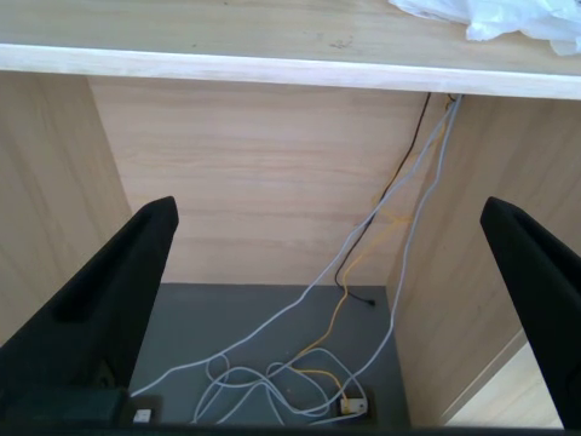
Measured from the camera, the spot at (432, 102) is 83.4 cm away.
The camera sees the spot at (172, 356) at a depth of 113.0 cm.
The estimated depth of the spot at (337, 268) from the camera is 121.6 cm.
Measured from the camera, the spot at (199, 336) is 117.0 cm away.
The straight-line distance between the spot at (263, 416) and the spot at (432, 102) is 86.4 cm.
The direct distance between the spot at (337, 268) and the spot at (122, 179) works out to 63.7 cm.
